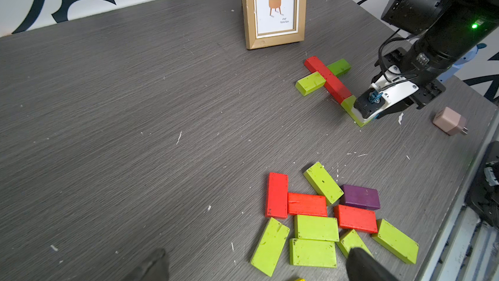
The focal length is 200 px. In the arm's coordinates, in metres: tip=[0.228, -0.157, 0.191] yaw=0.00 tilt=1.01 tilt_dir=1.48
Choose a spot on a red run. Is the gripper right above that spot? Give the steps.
Red run: pixel (329, 79)
Where the gripper would land: (234, 267)
Gap right in the image ≈ 0.182 m
Gap up in the image ≈ 0.324 m
Image right, in the arm's axes = (cos(yaw), sin(yaw)) = (cos(0.00), sin(0.00)) = (1.000, 0.000)
Image up, in the arm's axes = (-sin(yaw), cos(yaw)) = (0.000, 1.000)
Move = gap right × image right + gap up × image up = 0.182 × (1.000, 0.000) + 0.324 × (0.000, 1.000) = (0.182, 0.324) m
New position = tip + move = (0.228, -0.157) + (0.182, 0.324) = (0.410, 0.167) m
Length of the move = √(0.182² + 0.324²) = 0.372 m
Lined up (within 0.02 m)? 0.372 ≥ 0.02, so no
